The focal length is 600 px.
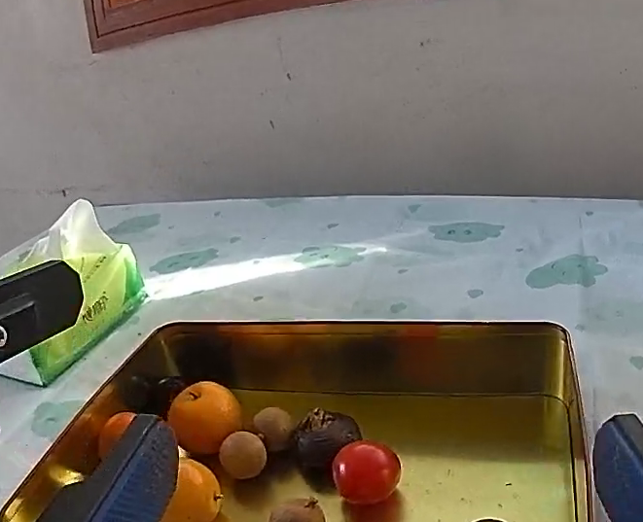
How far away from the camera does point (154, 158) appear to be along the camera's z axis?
946mm

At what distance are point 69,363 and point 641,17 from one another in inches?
25.27

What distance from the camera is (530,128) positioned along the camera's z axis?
25.68 inches

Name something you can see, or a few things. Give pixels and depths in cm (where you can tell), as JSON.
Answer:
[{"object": "red tomato", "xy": [366, 470], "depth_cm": 25.3}, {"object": "gold toffee tin", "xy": [578, 475]}, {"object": "green tissue pack", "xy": [88, 293]}]

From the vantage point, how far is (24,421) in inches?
14.31

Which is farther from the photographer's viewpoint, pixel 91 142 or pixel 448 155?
pixel 91 142

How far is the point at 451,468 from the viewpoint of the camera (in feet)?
0.898

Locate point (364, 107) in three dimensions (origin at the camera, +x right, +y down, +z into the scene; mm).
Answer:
(52, -195, 742)

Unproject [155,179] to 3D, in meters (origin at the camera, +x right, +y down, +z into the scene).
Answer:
(-0.278, -0.134, 0.964)

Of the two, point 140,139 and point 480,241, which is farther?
point 140,139

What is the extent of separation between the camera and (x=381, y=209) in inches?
23.85

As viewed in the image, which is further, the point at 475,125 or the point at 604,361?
the point at 475,125

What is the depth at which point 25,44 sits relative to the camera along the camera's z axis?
3.269 ft

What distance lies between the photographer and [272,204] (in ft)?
2.216

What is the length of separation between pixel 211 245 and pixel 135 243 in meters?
0.103

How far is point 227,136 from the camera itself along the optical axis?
860 mm

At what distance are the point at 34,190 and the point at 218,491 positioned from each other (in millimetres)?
1074

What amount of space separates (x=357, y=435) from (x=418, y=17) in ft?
1.763
